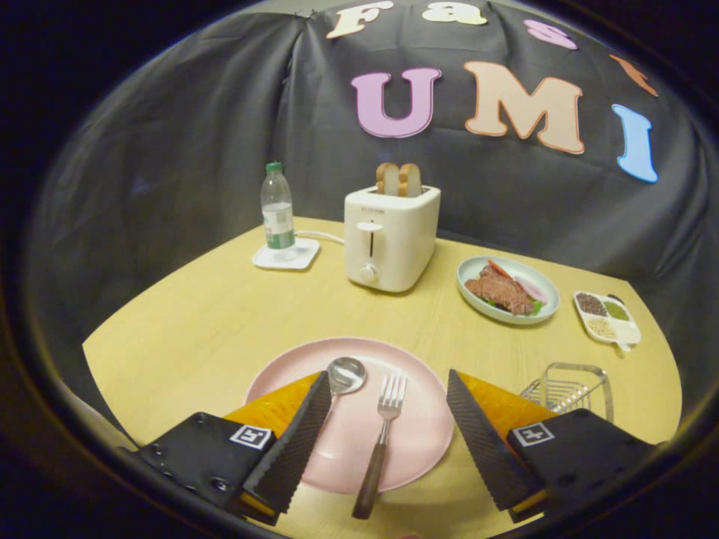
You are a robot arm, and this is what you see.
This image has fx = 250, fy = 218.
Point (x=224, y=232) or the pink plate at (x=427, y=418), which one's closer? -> It looks like the pink plate at (x=427, y=418) is nearer.
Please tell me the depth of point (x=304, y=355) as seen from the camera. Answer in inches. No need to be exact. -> That's 10 inches.
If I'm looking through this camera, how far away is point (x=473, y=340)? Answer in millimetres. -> It's roughly 303 millimetres from the lens.
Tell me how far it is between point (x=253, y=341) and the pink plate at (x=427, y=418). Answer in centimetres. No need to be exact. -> Looks like 25 centimetres.
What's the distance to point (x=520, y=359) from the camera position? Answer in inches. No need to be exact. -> 10 inches from the camera.
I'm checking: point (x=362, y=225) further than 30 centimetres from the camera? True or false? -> true
